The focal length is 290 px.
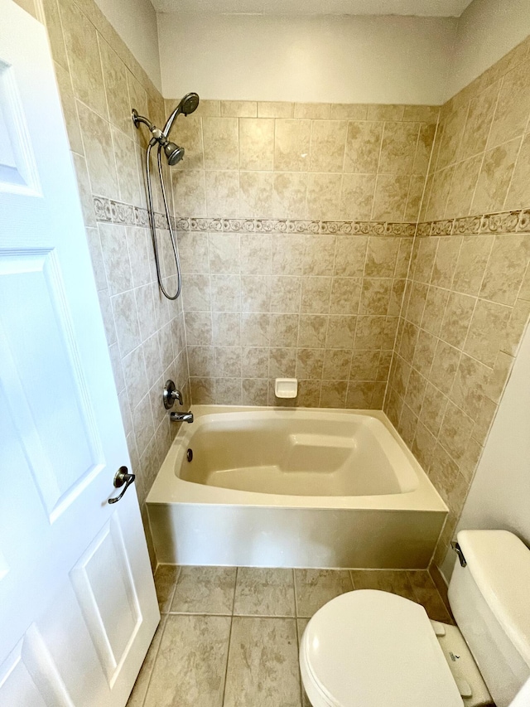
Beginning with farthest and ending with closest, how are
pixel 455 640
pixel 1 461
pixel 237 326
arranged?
pixel 237 326 → pixel 455 640 → pixel 1 461

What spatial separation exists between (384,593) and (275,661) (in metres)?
0.55

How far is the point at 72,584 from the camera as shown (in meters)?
0.70

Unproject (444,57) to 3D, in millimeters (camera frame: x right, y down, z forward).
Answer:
(872, -1438, 1399)

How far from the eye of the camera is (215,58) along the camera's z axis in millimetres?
1409

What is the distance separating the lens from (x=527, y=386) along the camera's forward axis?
37.1 inches

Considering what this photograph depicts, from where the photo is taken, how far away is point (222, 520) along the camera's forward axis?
1.35 m

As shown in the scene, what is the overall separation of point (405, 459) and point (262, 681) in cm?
113

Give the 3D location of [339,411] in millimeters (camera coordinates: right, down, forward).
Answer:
(527, 412, 2045)

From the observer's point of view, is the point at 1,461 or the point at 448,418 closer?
the point at 1,461

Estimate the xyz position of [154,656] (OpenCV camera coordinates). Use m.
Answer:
(-0.43, 1.19, 1.13)

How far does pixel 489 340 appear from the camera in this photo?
43.0 inches

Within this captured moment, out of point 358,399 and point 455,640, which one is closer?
point 455,640

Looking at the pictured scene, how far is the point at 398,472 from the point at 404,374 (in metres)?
0.56

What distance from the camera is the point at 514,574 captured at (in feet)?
2.65

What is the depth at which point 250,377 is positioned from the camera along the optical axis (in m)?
1.98

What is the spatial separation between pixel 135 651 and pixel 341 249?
2015mm

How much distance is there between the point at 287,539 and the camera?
4.60 feet

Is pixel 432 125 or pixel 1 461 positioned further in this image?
pixel 432 125

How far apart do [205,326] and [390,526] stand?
1483 millimetres

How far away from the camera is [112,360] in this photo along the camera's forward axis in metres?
0.98

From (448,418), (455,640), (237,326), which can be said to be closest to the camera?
(455,640)

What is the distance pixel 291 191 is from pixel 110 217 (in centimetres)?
101
